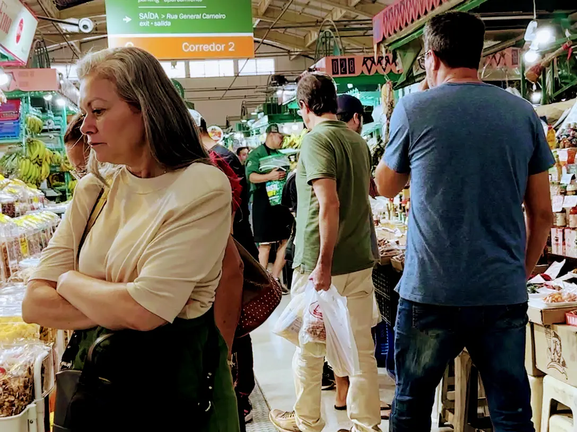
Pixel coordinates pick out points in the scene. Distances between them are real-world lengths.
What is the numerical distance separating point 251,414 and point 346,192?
1565mm

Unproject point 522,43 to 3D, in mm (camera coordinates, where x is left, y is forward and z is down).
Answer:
(-2172, 5637, -1599)

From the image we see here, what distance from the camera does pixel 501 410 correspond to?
1.93 m

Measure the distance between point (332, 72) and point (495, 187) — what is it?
4824 millimetres

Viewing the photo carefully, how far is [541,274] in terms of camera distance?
290 cm

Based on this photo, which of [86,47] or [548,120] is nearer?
[548,120]

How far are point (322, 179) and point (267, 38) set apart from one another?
62.1 feet

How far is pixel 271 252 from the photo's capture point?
8523mm

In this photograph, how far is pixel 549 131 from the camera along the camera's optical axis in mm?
3314

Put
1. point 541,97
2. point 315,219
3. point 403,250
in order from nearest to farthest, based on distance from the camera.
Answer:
1. point 315,219
2. point 403,250
3. point 541,97

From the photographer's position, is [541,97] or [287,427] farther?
[541,97]

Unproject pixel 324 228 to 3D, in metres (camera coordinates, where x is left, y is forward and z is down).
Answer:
(-0.17, 2.82, 0.06)

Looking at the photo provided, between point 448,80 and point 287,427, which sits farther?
point 287,427

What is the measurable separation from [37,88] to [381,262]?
5.67 meters

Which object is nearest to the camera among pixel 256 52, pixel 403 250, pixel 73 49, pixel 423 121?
pixel 423 121

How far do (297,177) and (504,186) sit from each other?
1.42m

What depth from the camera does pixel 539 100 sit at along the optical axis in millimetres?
5789

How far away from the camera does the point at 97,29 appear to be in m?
19.4

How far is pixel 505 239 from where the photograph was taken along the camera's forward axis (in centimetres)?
189

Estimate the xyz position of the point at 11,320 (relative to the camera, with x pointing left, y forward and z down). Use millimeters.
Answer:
(1040, 2285, 395)

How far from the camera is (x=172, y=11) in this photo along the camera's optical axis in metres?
6.58

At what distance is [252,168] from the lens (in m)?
6.21

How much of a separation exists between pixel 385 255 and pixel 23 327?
224 centimetres
